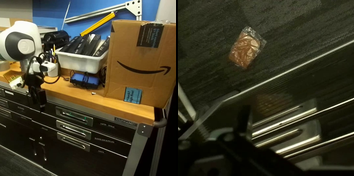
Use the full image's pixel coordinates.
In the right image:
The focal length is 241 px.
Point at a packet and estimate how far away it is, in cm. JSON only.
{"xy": [246, 48], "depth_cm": 118.1}
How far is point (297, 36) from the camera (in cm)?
112.9
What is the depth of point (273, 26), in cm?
113.1
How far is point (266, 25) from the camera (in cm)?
113.2
